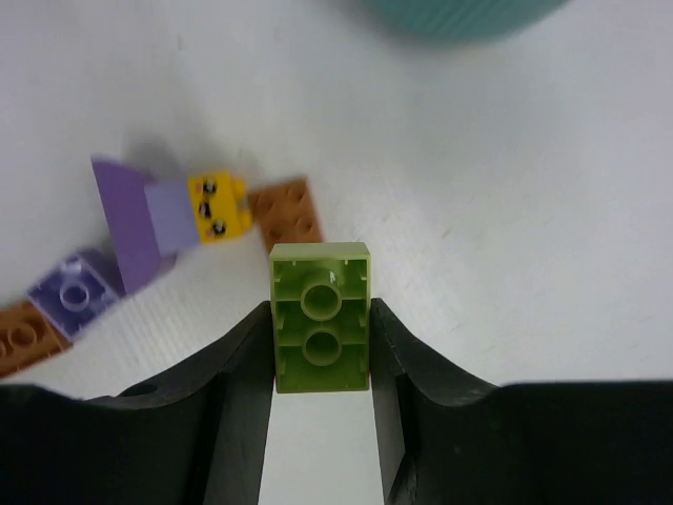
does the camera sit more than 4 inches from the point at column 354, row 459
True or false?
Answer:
True
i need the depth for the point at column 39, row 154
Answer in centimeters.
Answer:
20.7 centimeters
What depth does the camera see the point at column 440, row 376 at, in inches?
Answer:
3.1 inches
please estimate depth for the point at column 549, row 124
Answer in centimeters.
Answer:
23.8 centimeters
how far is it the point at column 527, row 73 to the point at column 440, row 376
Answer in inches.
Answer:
8.5 inches
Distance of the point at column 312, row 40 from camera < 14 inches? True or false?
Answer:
True
